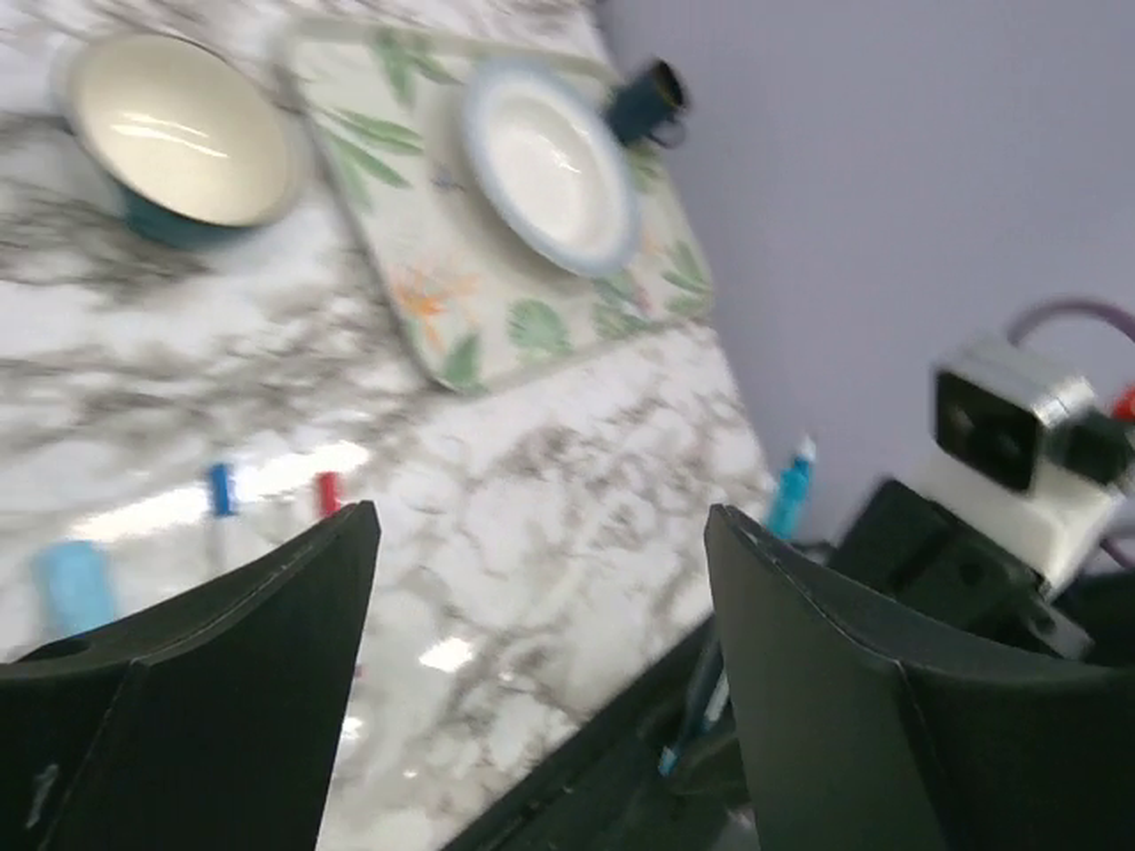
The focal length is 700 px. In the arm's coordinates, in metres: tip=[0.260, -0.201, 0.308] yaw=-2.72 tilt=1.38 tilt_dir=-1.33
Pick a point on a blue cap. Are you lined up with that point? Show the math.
Blue cap: pixel (222, 506)
Spot straight below the gripper: (164, 652)
Offset right in the picture ≈ 0.010 m
Offset up in the picture ≈ 0.077 m
Picture right, in the arm's axes = (cos(yaw), sin(yaw)) = (cos(-2.72), sin(-2.72)) = (-0.912, -0.409)
Picture up, in the arm's axes = (-sin(yaw), cos(yaw)) = (0.409, -0.912)
Move = offset right · picture right + offset up · picture up = 0.010 · (-0.912, -0.409) + 0.077 · (0.409, -0.912) = (0.022, -0.074) m
Goal = tip + move = (0.260, -0.201) + (0.022, -0.074) = (0.282, -0.275) m
Distance to move = √(0.022² + (-0.074)²) = 0.077 m
Lined up (within 0.02 m)? 0.077 ≥ 0.02, so no
